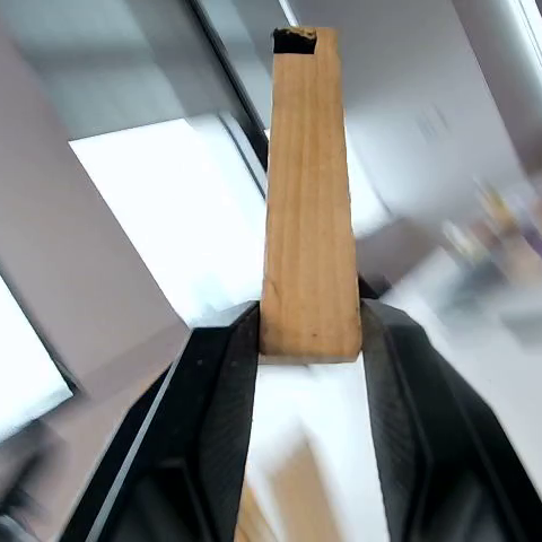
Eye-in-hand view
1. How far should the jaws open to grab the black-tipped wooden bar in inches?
Approximately 1.1 inches.
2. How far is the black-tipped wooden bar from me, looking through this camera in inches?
Approximately 4.6 inches.
